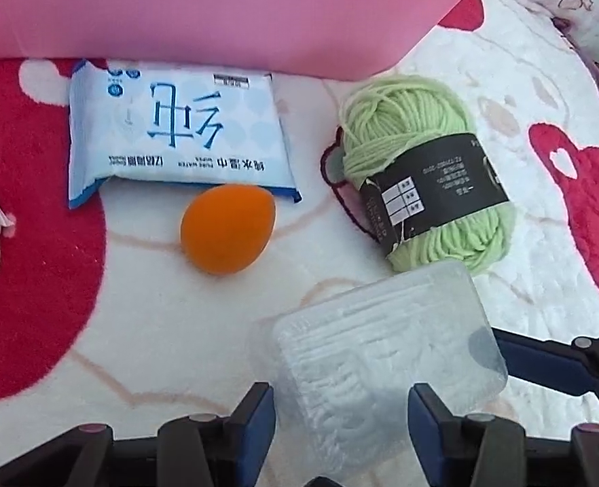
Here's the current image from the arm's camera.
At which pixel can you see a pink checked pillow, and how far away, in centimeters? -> The camera can't see the pink checked pillow from here.
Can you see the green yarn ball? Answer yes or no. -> Yes.
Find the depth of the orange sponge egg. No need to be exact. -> About 22 cm from the camera.
